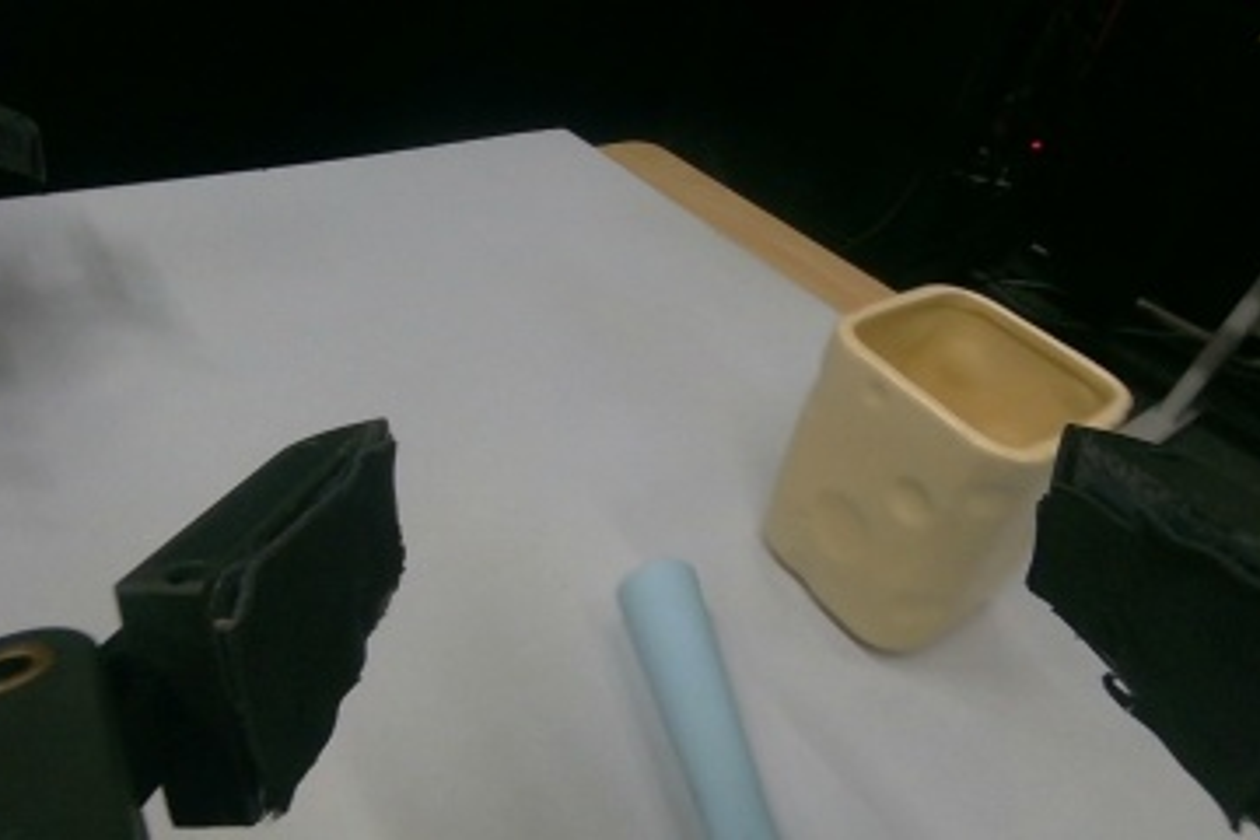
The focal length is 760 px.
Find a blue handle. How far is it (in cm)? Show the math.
Position in the image: (694, 698)
Edge pixels: (659, 719), (732, 694)
Size in pixels = sqrt((732 - 659)^2 + (719 - 694)^2) = 77 px
Real size: about 2.6 cm
Depth = focal length * real size / size in pixels = 760 * 2.6 / 77 = 25.7 cm
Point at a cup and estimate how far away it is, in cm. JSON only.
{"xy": [929, 463], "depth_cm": 23.9}
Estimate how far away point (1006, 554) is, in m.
0.264
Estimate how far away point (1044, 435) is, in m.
0.289
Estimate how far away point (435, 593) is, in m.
0.286
